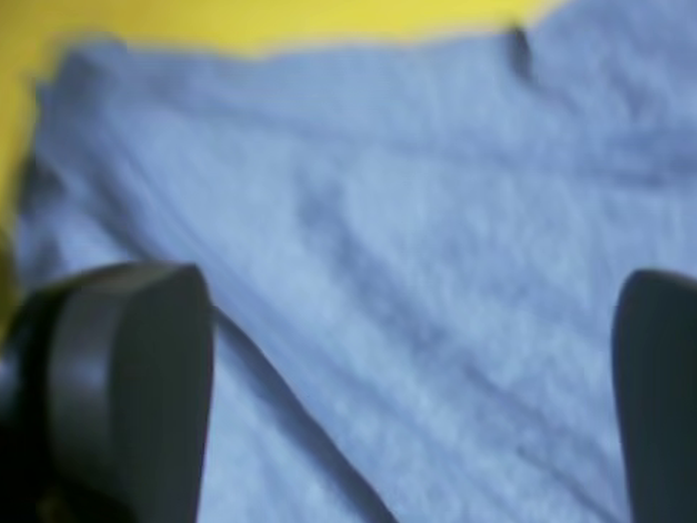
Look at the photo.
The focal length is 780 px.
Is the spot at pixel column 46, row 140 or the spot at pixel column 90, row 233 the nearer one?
The spot at pixel column 90, row 233, by the look of it.
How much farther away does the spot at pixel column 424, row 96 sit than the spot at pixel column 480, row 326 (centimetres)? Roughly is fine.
About 7 cm.
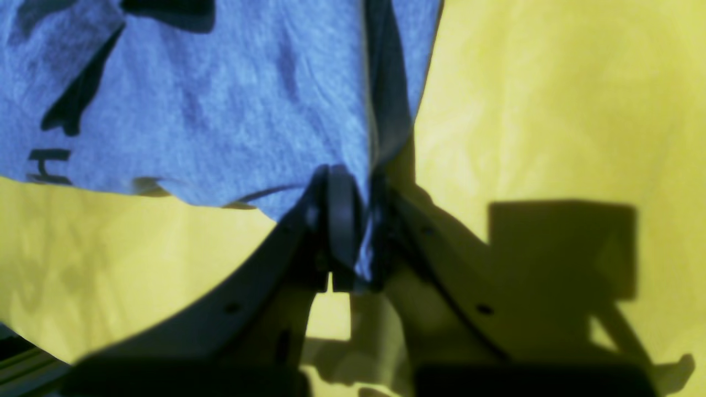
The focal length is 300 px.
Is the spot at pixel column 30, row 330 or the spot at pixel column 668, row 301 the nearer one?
The spot at pixel column 668, row 301, by the look of it.
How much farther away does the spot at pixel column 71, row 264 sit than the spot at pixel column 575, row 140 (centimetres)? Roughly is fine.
About 7 cm.
